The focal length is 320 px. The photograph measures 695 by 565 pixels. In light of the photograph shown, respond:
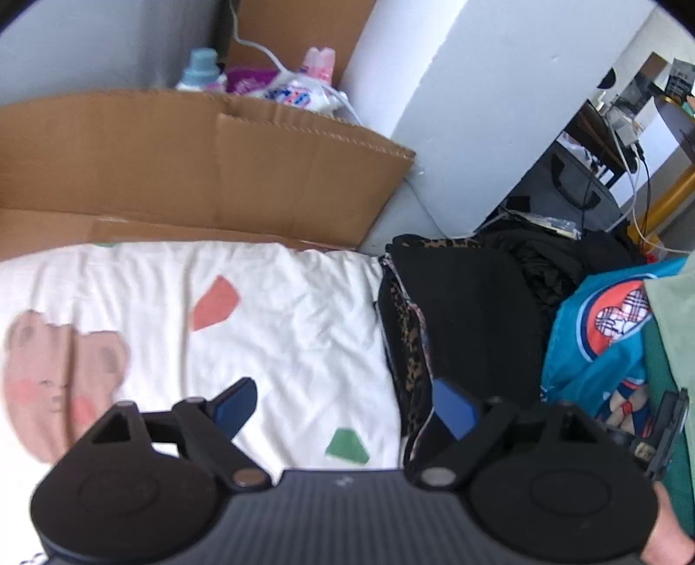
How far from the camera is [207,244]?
1.362 ft

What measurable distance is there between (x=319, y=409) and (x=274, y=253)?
8.76 inches

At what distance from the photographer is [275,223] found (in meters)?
0.492

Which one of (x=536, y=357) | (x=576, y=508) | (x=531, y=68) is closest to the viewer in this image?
(x=576, y=508)

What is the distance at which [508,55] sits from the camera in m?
0.275

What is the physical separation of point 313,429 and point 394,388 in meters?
0.119

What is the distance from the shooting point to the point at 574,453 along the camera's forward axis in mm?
54

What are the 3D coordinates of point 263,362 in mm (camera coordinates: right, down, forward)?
(-97, 74, 360)

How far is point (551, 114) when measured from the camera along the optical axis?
338 millimetres

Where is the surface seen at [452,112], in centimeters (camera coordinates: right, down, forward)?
(14.0, -24.5, 35.1)

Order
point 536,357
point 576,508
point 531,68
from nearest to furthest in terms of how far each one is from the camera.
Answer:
point 576,508, point 531,68, point 536,357

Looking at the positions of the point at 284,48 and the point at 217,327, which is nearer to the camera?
the point at 217,327

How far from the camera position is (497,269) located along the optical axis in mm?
445

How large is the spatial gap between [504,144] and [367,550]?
1.637 feet

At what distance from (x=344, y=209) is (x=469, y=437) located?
44.4 centimetres

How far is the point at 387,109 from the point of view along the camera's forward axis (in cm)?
37.8

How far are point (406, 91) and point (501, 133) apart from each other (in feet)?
0.506

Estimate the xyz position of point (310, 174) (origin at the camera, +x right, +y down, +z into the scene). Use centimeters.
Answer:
(-4.9, -17.1, 41.4)

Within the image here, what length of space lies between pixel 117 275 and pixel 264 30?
50.7 centimetres

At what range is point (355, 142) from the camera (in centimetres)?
36.2

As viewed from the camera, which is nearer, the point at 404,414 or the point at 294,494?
the point at 294,494

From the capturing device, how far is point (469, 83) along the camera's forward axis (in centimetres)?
31.3

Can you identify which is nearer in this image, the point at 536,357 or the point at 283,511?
the point at 283,511
